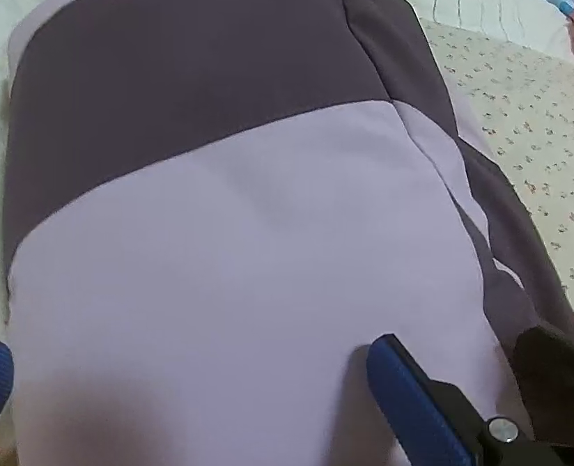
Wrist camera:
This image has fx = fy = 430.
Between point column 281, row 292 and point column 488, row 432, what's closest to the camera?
point column 488, row 432
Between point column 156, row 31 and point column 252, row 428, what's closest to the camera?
point column 252, row 428
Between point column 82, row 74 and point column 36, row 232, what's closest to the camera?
point column 36, row 232
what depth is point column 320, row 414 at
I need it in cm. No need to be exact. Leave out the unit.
11
